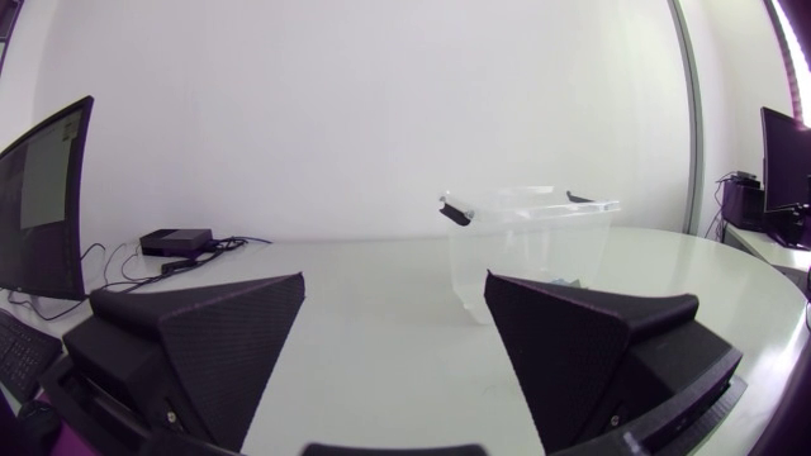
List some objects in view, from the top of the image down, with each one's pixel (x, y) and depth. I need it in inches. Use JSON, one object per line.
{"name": "clear plastic bin", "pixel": [536, 233], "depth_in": 14.0}
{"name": "black cable", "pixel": [231, 243], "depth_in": 29.9}

